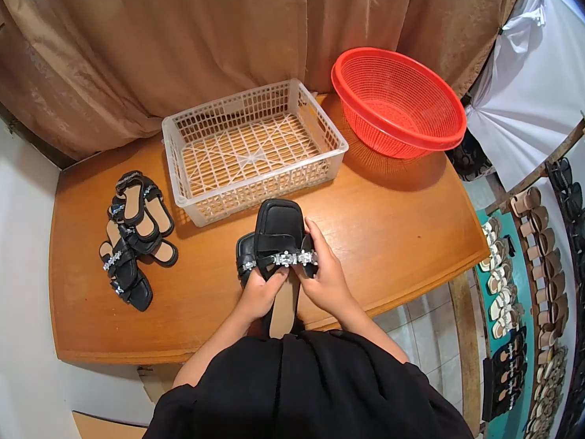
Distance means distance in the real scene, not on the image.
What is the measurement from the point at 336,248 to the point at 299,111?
1.502 feet

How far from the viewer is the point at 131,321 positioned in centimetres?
51.8

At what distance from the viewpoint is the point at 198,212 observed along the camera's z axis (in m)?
0.579

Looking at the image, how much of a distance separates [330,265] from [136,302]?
534 mm

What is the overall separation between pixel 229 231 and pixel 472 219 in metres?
0.800

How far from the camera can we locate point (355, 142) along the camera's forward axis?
76.5cm

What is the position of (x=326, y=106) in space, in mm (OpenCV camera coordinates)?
(131, -416, 823)

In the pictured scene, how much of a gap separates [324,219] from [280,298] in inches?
12.99

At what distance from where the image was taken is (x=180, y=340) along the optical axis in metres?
0.520

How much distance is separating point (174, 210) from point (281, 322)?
451 mm

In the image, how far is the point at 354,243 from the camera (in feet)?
2.080

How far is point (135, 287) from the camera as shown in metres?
0.527

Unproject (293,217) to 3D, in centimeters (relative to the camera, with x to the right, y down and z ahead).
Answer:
(0.1, -0.3, 36.1)

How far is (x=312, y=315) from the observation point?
1.803 ft

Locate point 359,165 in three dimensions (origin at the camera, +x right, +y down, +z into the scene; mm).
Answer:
(211, -167, 730)

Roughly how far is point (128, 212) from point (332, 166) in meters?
0.569

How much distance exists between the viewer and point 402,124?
81.2 cm

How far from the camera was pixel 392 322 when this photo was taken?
1217 mm
